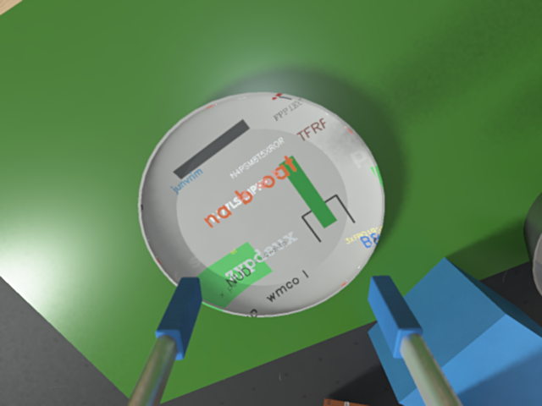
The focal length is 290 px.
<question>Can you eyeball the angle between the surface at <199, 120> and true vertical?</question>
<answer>58 degrees</answer>
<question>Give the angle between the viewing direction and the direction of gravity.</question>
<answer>22 degrees</answer>
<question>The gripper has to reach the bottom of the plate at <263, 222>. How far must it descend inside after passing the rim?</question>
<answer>0.01 m</answer>
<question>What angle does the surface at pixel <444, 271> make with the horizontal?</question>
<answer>90 degrees</answer>
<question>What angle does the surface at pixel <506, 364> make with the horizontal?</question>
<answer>0 degrees</answer>
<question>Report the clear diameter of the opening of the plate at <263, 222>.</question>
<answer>0.14 m</answer>
